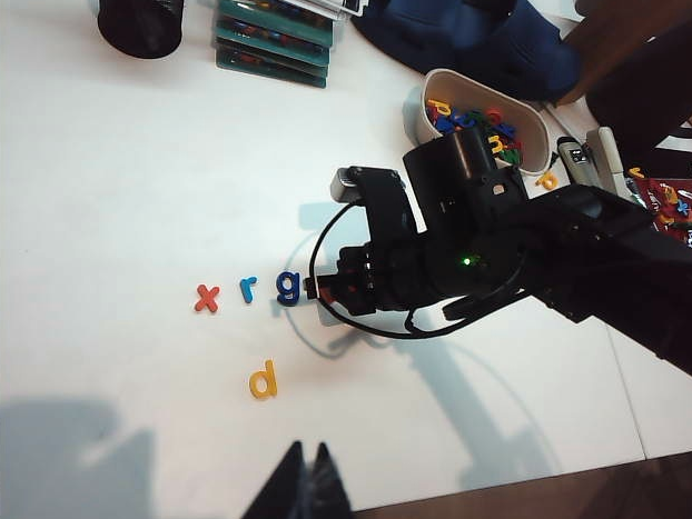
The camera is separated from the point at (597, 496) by 130 centimeters.
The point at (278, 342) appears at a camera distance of 48 centimeters.
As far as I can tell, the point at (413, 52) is 67 centimeters from the camera.
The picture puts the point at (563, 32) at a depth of 83 centimeters.
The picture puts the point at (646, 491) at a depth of 136 centimeters.
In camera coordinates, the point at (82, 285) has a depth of 44 centimeters.
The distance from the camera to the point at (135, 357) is 43 centimeters.
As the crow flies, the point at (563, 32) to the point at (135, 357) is 81 centimeters.
